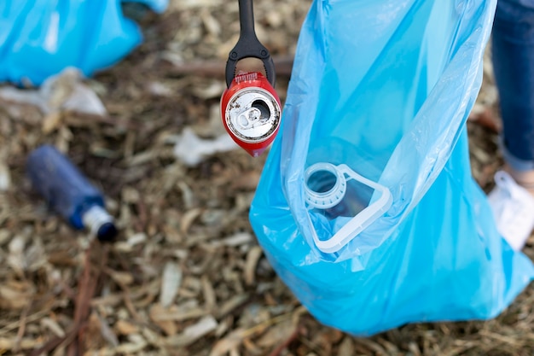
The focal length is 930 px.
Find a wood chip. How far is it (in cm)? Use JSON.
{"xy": [193, 332], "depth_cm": 126.2}
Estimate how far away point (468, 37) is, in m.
0.991
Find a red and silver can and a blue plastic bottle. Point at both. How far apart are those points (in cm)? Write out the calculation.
Red and silver can: at (251, 112), depth ~ 97.1 cm
Blue plastic bottle: at (69, 192), depth ~ 140.4 cm
Difference across the image ~ 29.7 cm
Depth difference = 140.4 - 97.1 = 43.3 cm
Straight-line distance = sqrt(difference across the image**2 + depth difference**2) = sqrt(29.7**2 + 43.3**2) = 52.5 cm
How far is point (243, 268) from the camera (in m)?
1.331
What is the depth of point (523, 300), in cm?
126.3
